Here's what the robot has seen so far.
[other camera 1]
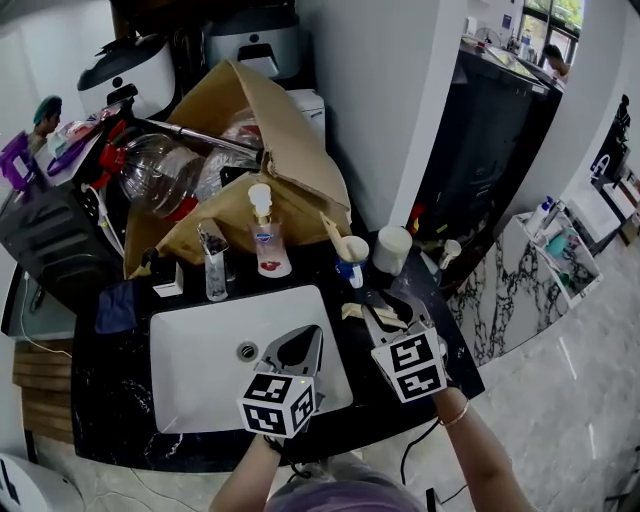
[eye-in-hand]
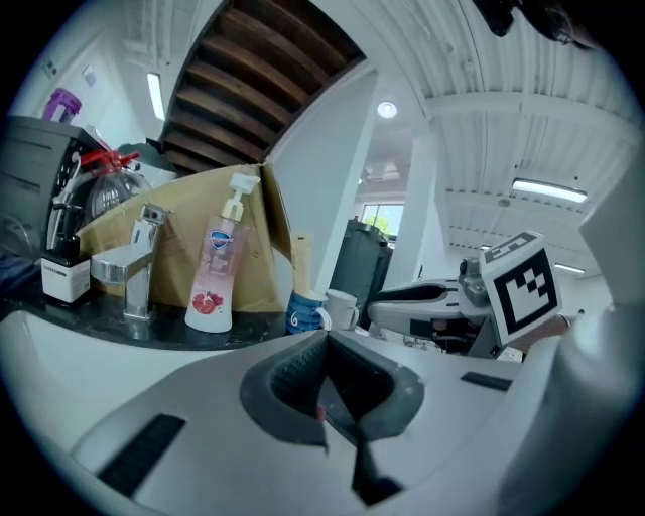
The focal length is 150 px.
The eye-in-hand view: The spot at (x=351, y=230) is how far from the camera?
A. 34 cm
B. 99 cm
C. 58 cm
B
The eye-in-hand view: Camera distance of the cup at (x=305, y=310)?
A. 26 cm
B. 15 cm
A
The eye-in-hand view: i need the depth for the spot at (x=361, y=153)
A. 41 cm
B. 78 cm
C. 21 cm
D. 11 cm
B
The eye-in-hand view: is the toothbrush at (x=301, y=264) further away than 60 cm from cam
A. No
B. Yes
A
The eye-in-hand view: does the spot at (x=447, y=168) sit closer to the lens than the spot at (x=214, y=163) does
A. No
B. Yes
A
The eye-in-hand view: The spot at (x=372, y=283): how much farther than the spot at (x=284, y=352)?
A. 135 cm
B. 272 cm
A
